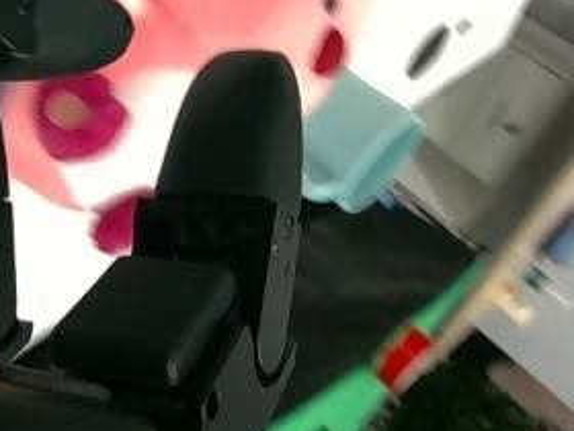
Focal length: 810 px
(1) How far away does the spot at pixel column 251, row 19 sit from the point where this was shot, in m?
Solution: 0.313
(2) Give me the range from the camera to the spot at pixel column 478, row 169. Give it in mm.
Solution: 2230
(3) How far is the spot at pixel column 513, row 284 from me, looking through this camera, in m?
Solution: 2.670
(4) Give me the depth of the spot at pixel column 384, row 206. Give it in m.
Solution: 1.231
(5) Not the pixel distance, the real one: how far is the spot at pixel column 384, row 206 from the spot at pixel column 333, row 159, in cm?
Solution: 72.1
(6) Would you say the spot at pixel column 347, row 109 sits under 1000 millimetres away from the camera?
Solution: yep
